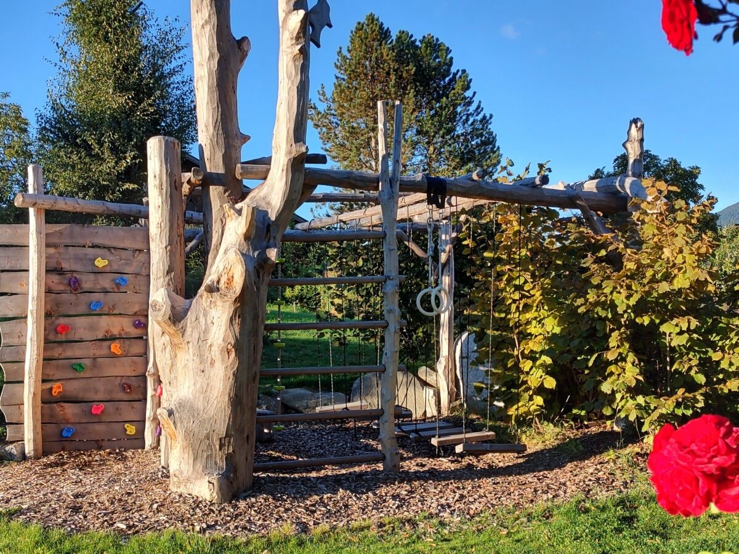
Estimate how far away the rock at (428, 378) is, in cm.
853.9
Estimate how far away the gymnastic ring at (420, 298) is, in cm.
524.2
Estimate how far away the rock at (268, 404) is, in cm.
770.7
